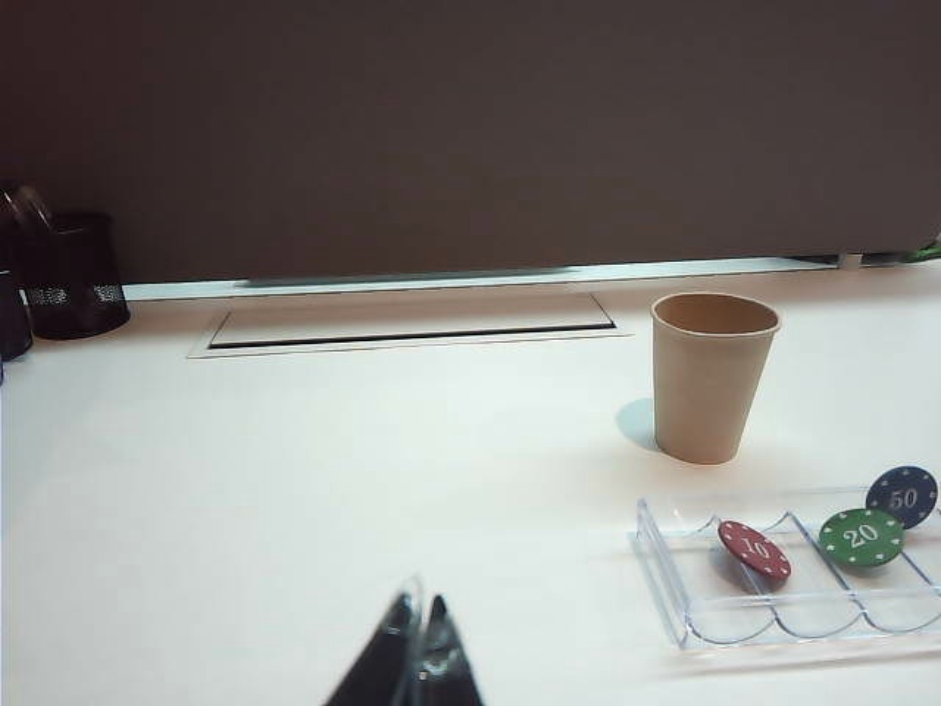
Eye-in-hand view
Input: Which way do you tap the cup, right or left in this view, to close the gap between it and the chip near (857, 537)?
Output: right
Input: When the chip near (857, 537) is spotted after the cup during a straight side-to-side glance across the photo, toward which side, left or right, is the glance moving?
Output: right
Input: When carrying the cup past obstacles, does the arm need more clearance than with the chip near (857, 537)?
Output: yes
